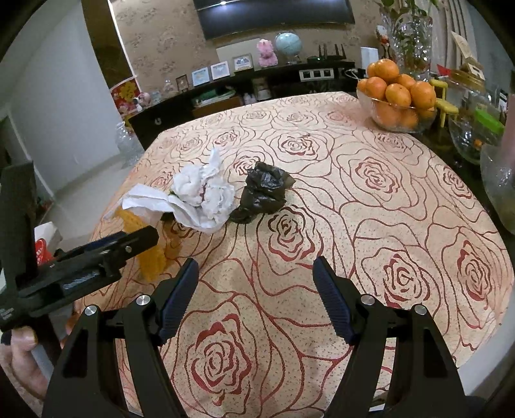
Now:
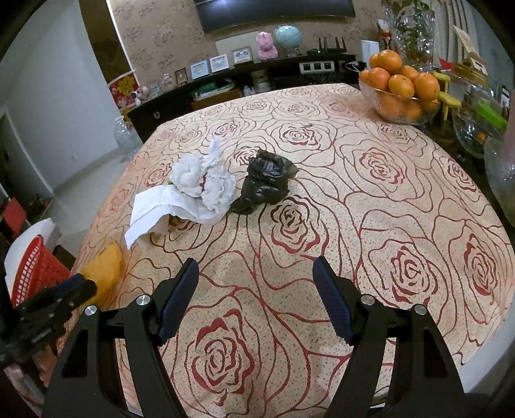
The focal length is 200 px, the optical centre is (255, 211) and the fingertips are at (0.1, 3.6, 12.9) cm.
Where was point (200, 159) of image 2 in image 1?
[200, 170]
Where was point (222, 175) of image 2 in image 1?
[222, 186]
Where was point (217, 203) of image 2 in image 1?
[216, 212]
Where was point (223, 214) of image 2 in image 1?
[222, 223]
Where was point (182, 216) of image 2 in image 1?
[183, 224]
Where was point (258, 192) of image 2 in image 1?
[256, 202]
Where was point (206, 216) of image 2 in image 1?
[206, 225]
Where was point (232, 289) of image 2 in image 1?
[231, 295]
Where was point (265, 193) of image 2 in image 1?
[263, 203]
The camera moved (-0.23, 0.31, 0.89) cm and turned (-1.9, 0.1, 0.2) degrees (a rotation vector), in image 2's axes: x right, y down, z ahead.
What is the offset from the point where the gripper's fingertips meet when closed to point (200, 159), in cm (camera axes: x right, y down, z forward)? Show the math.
Match in image 1: (200, 170)
Lens distortion: small
With the camera's turn undone = (200, 170) rotated by (1.9, -0.1, -0.2) degrees = (199, 163)
Disparity in y = 163 - 159 = 4 px, too small to triangulate
Depth by eye ≈ 20.4 cm
Right of the camera ≈ -6.0 cm
Down from the camera ≈ -5.6 cm
Offset = (right, down, depth) - fingertips = (-6.0, -5.6, 20.4) - (0.1, 3.6, 12.9) = (-6.1, -9.2, 7.5) cm
Is that point where the fingertips would close? no
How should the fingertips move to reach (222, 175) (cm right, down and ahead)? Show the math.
Match in image 1: (222, 186)
Lens distortion: small
With the camera's turn undone = (222, 186) rotated by (1.9, -0.1, -0.2) degrees = (221, 179)
Disparity in y = 179 - 175 = 4 px, too small to triangulate
Depth by eye ≈ 21.4 cm
Right of the camera ≈ -3.6 cm
Down from the camera ≈ -4.0 cm
Offset = (right, down, depth) - fingertips = (-3.6, -4.0, 21.4) - (0.1, 3.6, 12.9) = (-3.7, -7.6, 8.5) cm
Is that point where the fingertips would close? no
